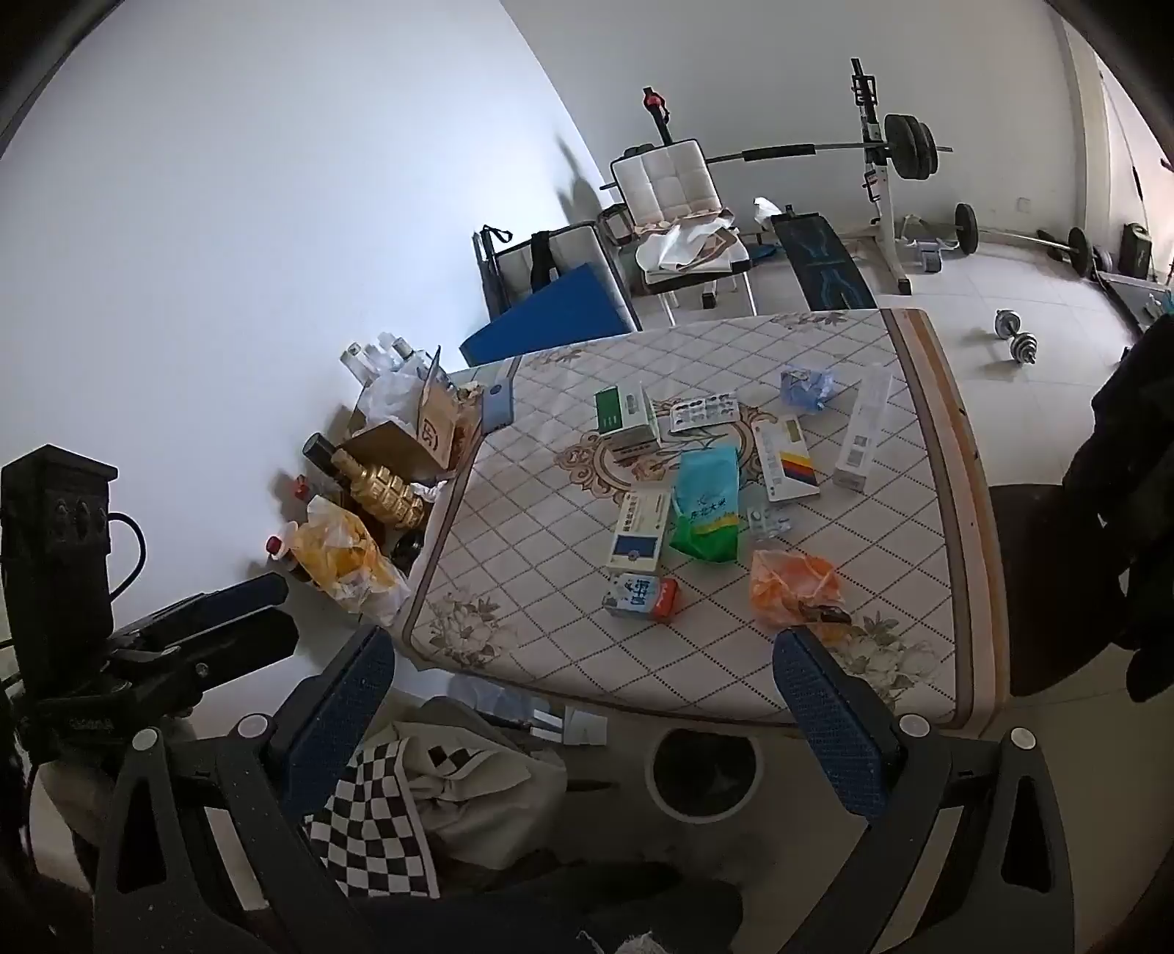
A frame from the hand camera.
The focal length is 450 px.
To fit around the cardboard box at (625, 415), the fingers should spread 85 millimeters.
From the lens, the cardboard box at (625, 415) is about 641 millimeters away.
